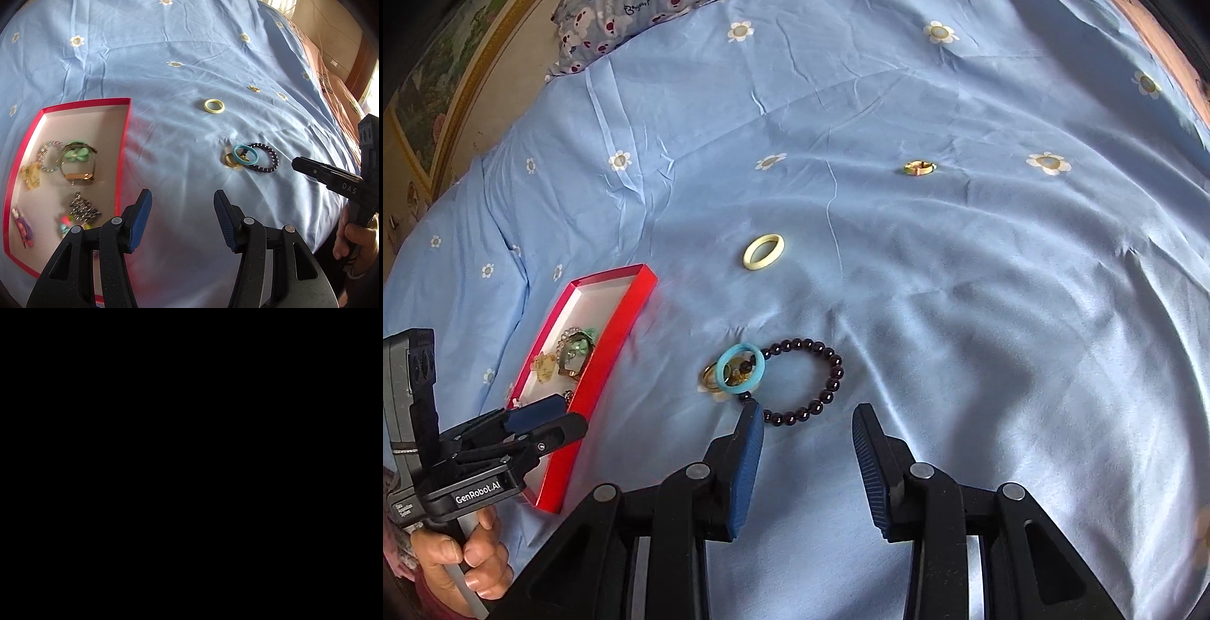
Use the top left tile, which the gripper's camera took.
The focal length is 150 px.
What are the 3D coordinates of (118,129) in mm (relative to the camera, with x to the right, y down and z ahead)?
(-103, -43, 215)

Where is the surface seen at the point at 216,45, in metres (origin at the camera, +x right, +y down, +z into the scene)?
(0.116, -0.380, 0.387)

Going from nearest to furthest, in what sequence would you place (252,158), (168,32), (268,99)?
(252,158) → (268,99) → (168,32)

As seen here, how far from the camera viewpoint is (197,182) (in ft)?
0.580

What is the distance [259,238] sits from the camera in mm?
58

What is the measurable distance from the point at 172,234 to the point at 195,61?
427 millimetres

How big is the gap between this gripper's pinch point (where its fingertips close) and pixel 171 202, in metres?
0.036

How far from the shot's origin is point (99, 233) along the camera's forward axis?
0.206ft

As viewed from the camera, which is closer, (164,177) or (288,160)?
(164,177)

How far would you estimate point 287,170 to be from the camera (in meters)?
0.196

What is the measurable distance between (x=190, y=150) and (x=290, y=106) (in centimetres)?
32.4

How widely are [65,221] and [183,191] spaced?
0.160 meters

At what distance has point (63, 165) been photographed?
0.541 ft

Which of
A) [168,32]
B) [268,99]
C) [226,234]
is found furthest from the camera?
[168,32]

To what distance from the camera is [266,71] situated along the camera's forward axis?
0.432 metres

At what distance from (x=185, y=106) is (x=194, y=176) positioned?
0.141 meters

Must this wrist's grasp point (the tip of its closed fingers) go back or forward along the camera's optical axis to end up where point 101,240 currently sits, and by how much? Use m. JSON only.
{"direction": "back", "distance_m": 0.073}

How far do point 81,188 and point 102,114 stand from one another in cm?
13.8

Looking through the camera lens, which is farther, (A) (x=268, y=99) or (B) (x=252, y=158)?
(A) (x=268, y=99)

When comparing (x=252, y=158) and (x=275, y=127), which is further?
(x=275, y=127)

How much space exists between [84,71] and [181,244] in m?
0.481

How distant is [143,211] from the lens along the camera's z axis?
0.296 feet

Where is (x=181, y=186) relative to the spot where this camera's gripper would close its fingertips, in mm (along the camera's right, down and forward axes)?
(-2, 2, 42)

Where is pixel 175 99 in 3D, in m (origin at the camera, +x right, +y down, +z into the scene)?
(-0.015, -0.108, 0.267)

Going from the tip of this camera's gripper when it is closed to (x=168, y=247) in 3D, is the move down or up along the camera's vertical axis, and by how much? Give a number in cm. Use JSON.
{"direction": "down", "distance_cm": 6.0}

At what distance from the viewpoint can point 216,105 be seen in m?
0.264

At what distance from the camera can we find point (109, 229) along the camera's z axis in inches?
2.61
